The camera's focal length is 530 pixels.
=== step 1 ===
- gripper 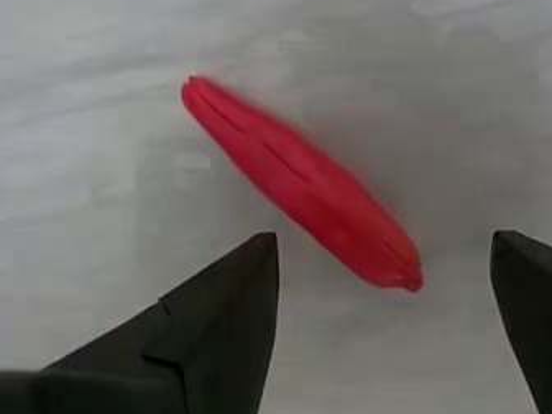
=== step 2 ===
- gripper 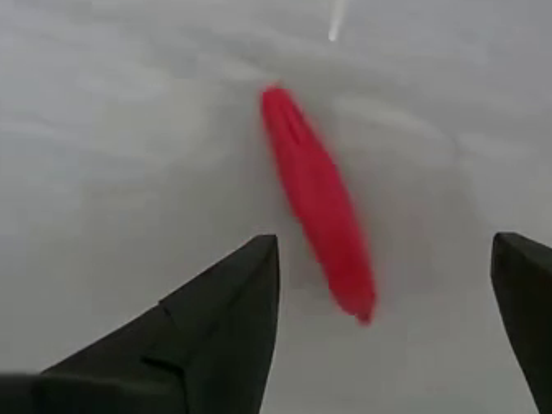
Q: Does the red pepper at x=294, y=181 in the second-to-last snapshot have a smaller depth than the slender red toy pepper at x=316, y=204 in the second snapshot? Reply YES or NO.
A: YES.
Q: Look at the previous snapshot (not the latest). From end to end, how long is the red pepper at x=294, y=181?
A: 6 cm.
